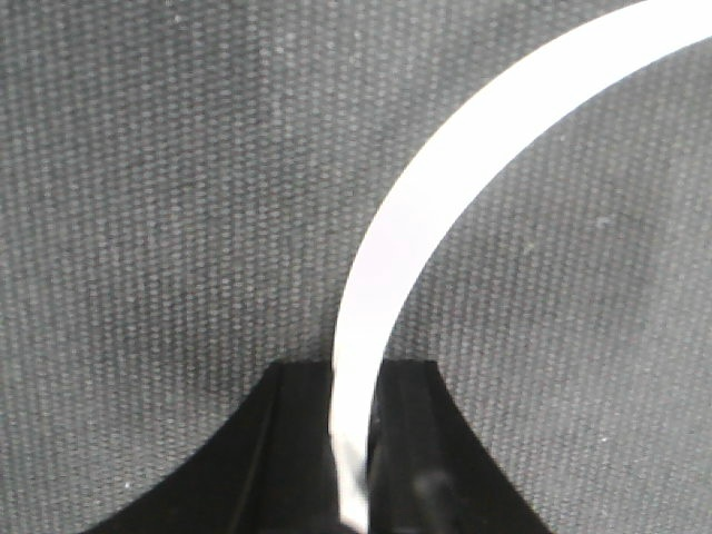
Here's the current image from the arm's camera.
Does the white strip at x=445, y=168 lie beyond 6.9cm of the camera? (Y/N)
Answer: Y.
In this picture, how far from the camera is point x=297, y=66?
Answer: ~10.2cm.
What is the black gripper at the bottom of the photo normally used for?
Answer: Grasping and holding objects
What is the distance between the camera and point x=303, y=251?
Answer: ~11.3cm.
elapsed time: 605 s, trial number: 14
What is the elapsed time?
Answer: 605 s
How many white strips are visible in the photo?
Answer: There is one white strip.
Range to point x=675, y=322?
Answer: ~11.9cm.
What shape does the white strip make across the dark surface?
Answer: The white strip forms a curved arc.
